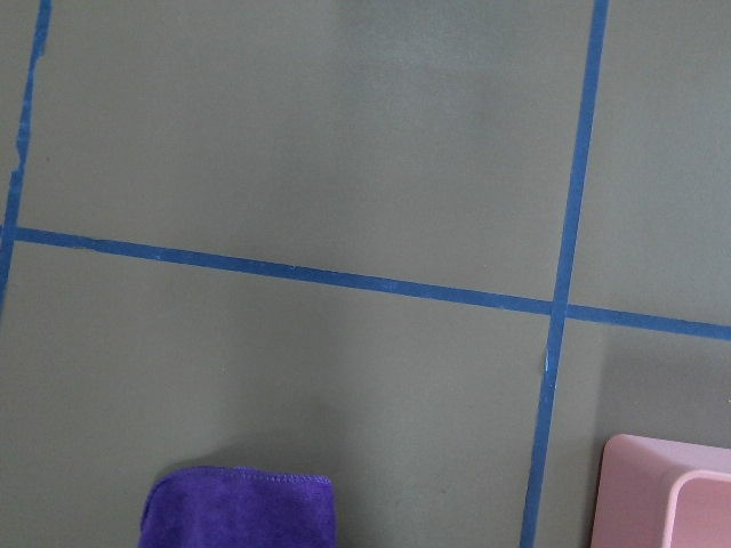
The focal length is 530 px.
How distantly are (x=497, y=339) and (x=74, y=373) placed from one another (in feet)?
0.997

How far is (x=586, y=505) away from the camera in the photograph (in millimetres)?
371

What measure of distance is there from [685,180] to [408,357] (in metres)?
0.233

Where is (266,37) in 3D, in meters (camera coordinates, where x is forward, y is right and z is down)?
(0.382, -0.072, -0.170)

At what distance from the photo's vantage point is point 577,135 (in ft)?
1.234

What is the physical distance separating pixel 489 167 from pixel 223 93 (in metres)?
0.199

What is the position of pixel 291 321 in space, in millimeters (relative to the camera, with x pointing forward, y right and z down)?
(378, -54, 35)

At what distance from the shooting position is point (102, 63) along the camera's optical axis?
38.3 centimetres

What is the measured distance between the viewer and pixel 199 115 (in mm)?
381

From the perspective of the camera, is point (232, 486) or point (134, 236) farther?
point (134, 236)

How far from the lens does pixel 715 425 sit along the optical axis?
370 millimetres

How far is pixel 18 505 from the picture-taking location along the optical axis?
379 mm

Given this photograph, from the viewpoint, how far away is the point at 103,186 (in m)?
0.382

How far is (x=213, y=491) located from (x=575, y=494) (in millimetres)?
251

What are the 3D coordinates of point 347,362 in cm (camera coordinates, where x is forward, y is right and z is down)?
(37.7, -1.4, 6.4)

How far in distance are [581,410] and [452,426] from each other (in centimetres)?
9.1

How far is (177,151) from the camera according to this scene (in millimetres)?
381

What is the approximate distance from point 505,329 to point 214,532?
0.242 meters

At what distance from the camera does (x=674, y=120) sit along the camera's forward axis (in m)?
0.375
